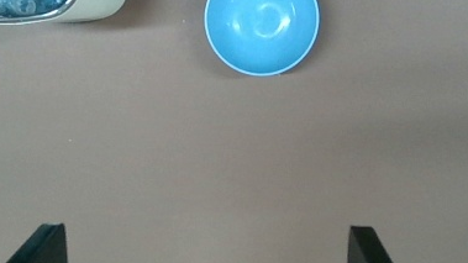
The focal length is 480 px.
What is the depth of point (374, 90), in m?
0.61
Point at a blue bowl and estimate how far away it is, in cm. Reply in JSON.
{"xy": [262, 6], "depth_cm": 59.4}
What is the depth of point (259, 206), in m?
0.64
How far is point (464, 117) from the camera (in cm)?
61.0
